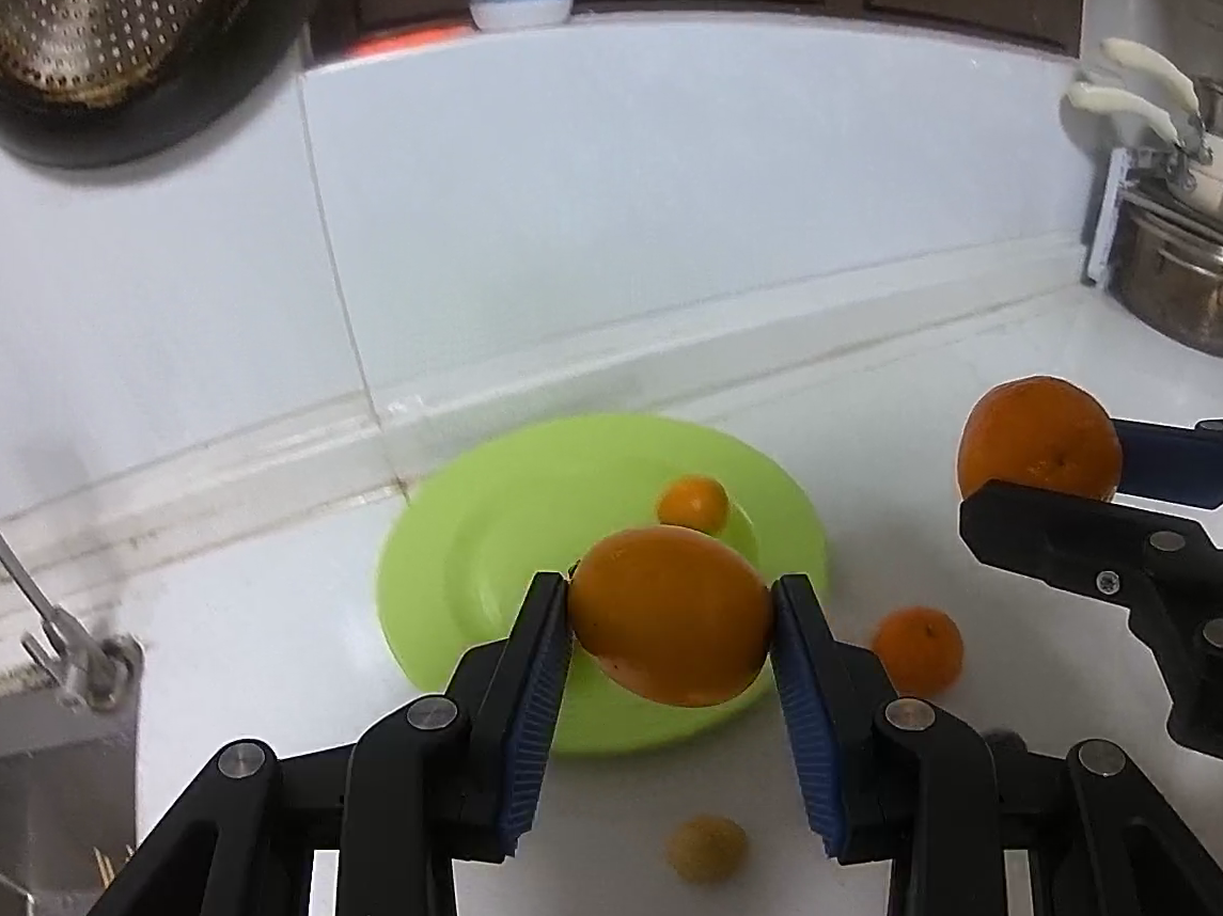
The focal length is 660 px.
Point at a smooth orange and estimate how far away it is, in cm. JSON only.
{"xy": [670, 617], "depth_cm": 10.8}
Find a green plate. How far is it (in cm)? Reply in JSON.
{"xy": [484, 545], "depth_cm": 32.9}
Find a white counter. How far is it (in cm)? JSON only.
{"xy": [252, 617], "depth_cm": 29.1}
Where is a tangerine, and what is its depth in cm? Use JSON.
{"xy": [915, 645], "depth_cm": 24.3}
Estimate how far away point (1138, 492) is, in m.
0.135
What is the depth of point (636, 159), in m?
0.357
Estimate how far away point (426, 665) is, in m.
0.254
